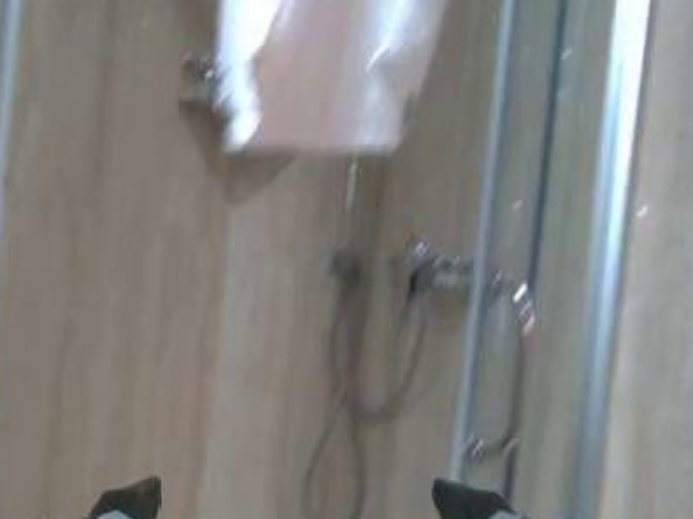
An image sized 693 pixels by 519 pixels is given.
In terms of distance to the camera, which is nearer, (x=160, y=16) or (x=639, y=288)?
(x=639, y=288)

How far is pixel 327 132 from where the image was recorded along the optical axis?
427 mm

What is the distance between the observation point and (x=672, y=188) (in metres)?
0.639

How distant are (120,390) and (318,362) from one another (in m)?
0.336

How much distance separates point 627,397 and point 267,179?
61.8 cm

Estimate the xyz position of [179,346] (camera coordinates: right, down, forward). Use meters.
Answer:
(-0.291, 0.112, 0.955)

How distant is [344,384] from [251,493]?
234 millimetres

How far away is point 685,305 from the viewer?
63.3 cm

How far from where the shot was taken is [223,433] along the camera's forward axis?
3.347 feet

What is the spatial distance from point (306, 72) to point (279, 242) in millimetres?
621

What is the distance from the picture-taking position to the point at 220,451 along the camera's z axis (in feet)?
3.347

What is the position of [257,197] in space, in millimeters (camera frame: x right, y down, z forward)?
(-163, -84, 1012)

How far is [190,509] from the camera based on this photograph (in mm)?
1008

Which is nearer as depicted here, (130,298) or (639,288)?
(639,288)

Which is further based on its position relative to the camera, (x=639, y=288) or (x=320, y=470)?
(x=320, y=470)

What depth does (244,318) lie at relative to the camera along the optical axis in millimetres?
1007

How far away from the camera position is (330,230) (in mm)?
993

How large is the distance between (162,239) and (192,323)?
127 mm

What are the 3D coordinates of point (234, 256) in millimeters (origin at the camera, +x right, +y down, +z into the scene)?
(-205, -4, 1012)

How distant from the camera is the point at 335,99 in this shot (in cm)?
41.9

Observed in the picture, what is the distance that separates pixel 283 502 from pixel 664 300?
63.7 centimetres
